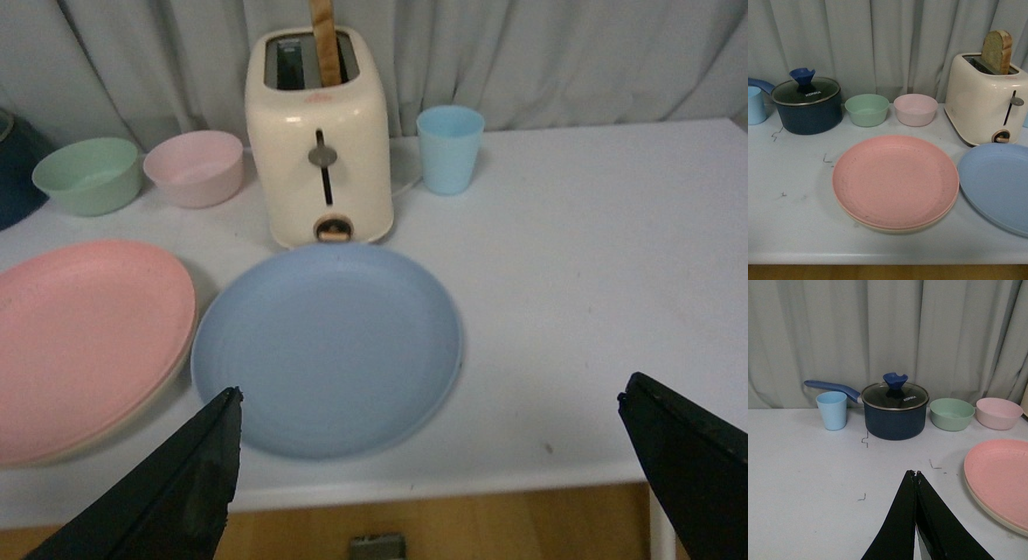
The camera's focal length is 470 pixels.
- What's the horizontal offset of the pink plate near (80, 338) from the tool tip in this view?
A. right by 11 in B. left by 11 in
- B.
- would 5.6 in of forward travel leave the gripper short of the blue plate near (327, 345)
A. No B. Yes
- B.
- Does the end effector need a leftward or rightward shift to align with the blue plate near (327, 345)?
A. left B. right
- A.
- Along the line the hand is pointing, how far ahead of the fingertips does the pink plate near (80, 338) lie?
A. 21 in B. 11 in
- B.
